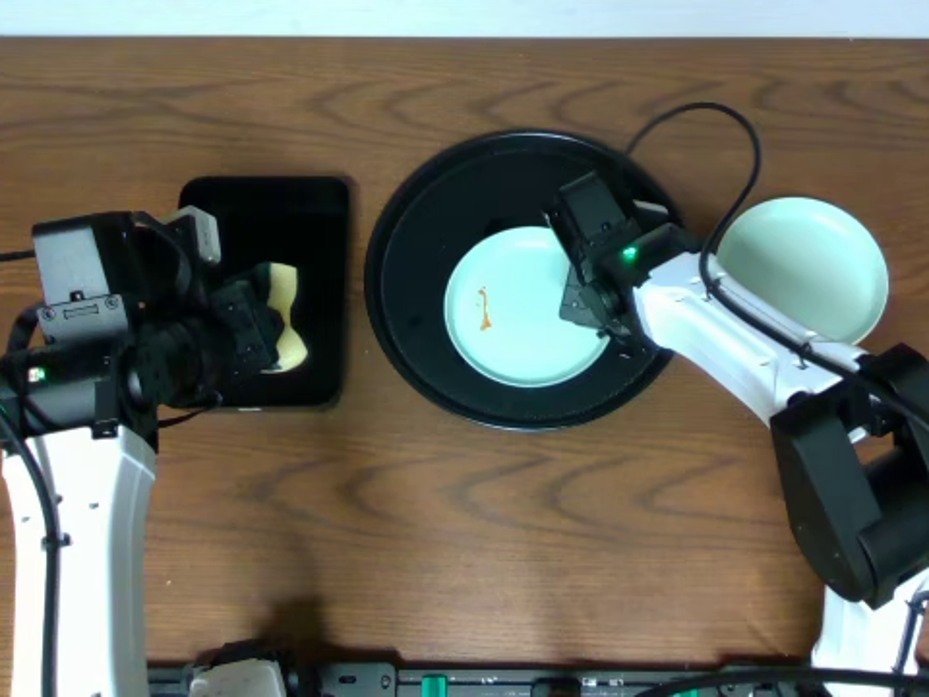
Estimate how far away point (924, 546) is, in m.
0.496
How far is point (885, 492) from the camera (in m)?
0.501
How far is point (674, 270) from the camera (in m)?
0.633
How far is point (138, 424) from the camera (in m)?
0.486
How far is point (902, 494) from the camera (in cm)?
49.8
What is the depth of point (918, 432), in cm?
48.8
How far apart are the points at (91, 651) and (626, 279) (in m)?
0.411
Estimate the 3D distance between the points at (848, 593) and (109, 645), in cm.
39.8
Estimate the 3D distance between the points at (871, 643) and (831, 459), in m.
0.180
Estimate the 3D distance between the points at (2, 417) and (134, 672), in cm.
15.0
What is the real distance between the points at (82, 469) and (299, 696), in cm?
33.4
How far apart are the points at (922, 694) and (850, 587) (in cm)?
25.1
